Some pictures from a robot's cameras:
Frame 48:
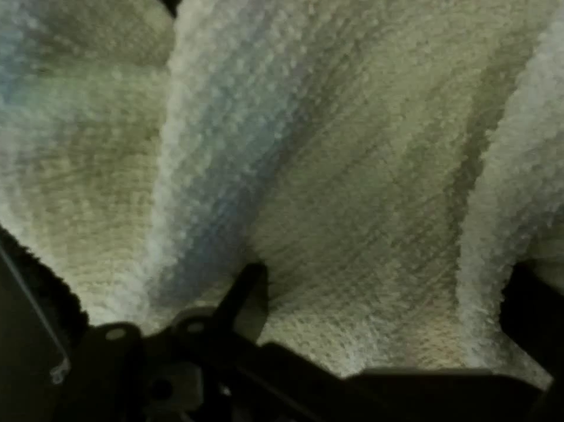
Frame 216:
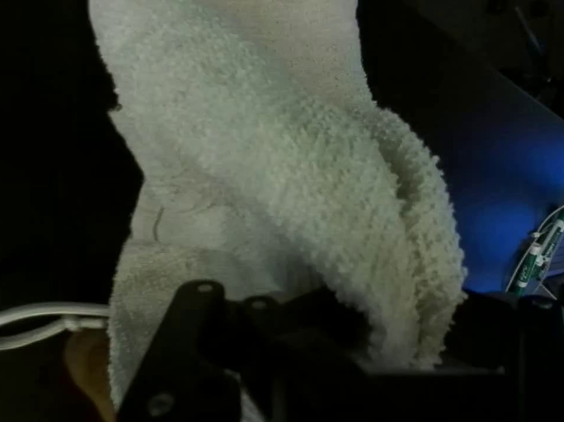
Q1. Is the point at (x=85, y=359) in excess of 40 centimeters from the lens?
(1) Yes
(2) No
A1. 2

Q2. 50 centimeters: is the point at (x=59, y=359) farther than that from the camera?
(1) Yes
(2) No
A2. 2

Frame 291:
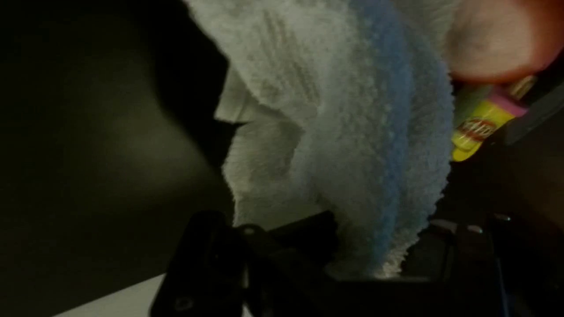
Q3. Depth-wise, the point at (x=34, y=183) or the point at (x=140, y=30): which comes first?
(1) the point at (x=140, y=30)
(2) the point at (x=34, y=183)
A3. 1

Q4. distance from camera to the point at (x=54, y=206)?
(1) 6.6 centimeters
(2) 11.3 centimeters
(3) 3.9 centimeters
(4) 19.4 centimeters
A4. 4

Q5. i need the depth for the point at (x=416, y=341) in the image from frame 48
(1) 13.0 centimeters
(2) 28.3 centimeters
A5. 1

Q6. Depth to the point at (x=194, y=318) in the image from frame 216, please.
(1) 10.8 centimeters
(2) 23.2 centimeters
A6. 1

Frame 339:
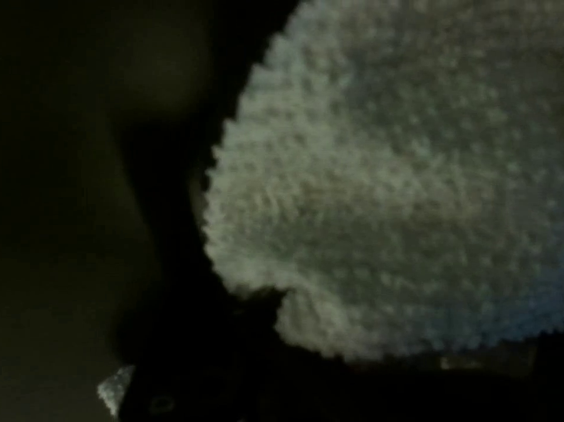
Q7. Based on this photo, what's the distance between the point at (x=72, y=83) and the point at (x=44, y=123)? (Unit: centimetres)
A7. 0.9 centimeters

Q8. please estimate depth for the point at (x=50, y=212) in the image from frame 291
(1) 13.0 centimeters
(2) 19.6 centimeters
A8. 2

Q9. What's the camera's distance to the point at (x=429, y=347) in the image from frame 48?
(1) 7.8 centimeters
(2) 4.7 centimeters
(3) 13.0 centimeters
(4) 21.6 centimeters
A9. 3

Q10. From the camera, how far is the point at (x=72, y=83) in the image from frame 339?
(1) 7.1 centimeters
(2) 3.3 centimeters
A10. 1

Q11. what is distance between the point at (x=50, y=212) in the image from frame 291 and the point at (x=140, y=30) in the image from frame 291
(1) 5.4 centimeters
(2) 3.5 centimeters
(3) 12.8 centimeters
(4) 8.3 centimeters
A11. 3

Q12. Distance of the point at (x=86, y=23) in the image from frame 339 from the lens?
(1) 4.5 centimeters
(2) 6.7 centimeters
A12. 2

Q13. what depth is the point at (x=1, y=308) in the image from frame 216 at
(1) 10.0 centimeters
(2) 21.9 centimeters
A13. 2

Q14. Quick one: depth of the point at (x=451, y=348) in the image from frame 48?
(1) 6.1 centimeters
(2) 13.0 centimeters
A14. 2

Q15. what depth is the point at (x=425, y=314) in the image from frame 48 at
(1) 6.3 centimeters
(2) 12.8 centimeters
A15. 2

